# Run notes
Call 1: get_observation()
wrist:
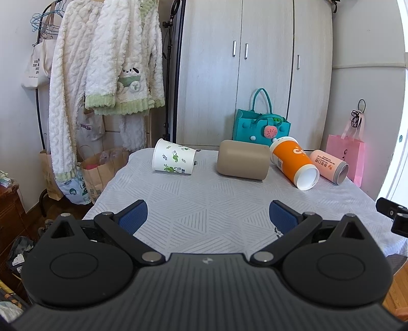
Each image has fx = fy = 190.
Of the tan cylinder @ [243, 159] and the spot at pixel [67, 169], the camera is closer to the tan cylinder @ [243, 159].
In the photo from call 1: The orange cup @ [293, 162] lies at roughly 14.6 inches from the camera.
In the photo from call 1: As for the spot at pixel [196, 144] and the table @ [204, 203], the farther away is the spot at pixel [196, 144].
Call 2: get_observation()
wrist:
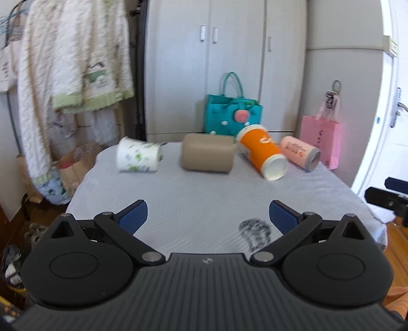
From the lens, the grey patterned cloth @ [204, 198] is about 12.3 inches away.
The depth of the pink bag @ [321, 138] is 35.8 inches.
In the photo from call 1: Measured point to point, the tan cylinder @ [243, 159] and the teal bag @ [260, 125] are 23.1 inches apart.
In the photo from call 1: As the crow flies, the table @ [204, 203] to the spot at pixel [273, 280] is 10.4 inches.
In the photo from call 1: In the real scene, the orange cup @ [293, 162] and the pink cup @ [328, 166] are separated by 4.7 inches, point to point.
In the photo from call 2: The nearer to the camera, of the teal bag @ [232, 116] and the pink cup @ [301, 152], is the pink cup.
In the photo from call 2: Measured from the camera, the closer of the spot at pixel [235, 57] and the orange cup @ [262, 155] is the orange cup @ [262, 155].
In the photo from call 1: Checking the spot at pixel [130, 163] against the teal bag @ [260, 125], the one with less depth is the spot at pixel [130, 163].
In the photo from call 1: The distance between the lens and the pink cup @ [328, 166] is 15.5 inches.
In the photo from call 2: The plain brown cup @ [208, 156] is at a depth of 14.3 inches.
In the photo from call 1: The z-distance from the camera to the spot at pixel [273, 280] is 1.7 inches.
